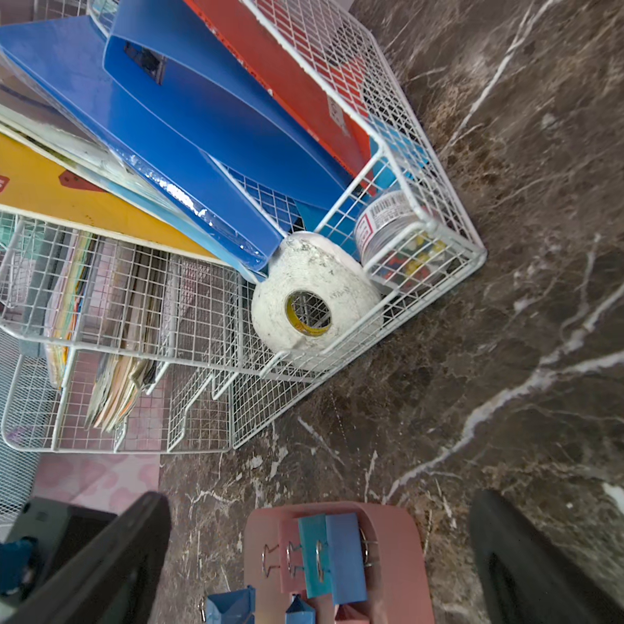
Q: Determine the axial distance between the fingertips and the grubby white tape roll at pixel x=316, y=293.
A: 0.185 m.
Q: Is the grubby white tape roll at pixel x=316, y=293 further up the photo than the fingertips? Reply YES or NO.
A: YES.
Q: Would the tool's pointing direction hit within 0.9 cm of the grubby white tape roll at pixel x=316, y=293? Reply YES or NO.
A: NO.
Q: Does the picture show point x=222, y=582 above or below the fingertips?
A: Below.
